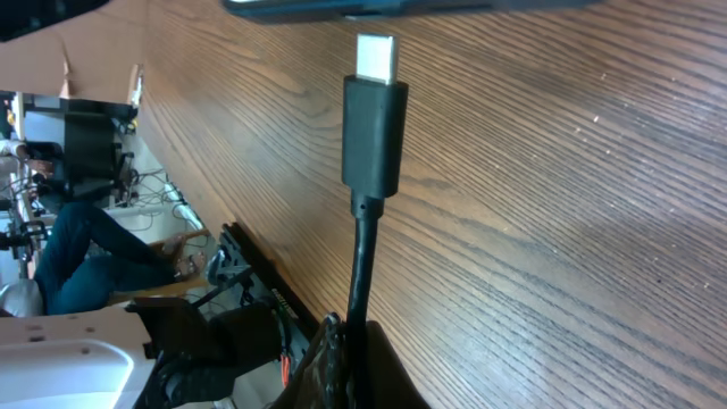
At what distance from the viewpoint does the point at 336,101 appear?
0.34 m

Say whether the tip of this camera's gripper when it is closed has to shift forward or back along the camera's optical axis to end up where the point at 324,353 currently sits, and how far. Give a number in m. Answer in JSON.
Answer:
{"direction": "back", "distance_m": 0.022}

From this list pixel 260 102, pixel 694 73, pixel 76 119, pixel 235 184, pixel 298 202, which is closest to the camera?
pixel 694 73

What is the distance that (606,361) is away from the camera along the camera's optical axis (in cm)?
21.1

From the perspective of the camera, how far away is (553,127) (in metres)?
0.22

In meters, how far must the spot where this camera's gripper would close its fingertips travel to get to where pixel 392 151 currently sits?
0.05

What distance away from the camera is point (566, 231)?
220 mm

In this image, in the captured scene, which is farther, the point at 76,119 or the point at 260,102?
the point at 76,119

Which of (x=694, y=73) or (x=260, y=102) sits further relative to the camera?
(x=260, y=102)

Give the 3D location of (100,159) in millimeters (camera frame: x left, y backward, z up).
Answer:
(2640, -3719, 443)

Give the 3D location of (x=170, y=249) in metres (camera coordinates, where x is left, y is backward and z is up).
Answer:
(1.162, -2.256, -0.284)

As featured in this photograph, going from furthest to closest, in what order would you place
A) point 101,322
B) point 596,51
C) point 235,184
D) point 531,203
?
point 235,184 > point 101,322 > point 531,203 > point 596,51

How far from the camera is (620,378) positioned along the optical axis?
20.7 centimetres

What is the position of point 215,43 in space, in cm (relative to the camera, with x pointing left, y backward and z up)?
(19.4, -49.0, 21.3)

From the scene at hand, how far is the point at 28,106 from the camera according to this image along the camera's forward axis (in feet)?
11.03

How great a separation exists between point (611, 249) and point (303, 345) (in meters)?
0.28

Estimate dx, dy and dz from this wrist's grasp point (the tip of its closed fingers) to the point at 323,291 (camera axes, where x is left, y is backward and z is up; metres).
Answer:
(0.037, -0.282, -0.055)

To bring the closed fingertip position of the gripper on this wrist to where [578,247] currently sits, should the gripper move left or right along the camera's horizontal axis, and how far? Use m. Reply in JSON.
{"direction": "right", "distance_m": 0.129}

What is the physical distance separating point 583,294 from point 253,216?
14.18 inches

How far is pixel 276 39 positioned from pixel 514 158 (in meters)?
0.29

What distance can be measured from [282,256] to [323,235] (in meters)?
0.08

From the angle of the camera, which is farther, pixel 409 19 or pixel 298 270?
pixel 298 270

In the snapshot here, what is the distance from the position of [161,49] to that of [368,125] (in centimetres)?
68.0

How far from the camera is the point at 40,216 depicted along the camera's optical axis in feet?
9.18

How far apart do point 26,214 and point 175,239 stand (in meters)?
1.40

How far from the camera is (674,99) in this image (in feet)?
0.60

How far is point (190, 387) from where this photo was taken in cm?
28.8
